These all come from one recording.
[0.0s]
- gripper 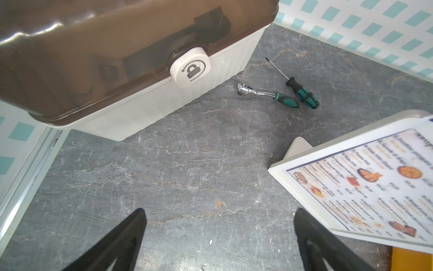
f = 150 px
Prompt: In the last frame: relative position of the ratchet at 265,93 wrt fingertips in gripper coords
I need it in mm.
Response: 104 millimeters right, 6 millimeters up, 271 millimeters forward

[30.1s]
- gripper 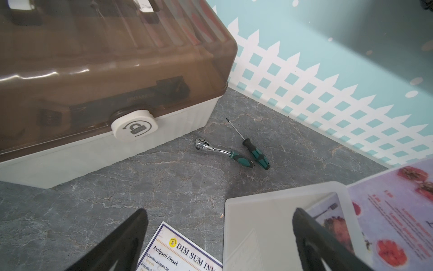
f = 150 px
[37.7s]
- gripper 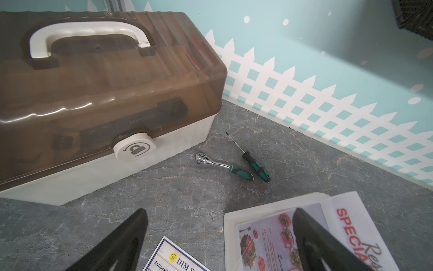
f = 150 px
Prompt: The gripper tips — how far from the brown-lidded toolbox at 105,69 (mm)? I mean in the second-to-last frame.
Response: 150 millimeters

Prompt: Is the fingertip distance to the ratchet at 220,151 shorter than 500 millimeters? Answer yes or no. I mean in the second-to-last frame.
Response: yes

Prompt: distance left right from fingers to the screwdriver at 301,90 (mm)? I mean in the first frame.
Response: 189 millimeters right

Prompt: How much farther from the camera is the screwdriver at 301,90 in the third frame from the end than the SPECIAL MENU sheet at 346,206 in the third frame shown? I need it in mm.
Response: 194 millimeters

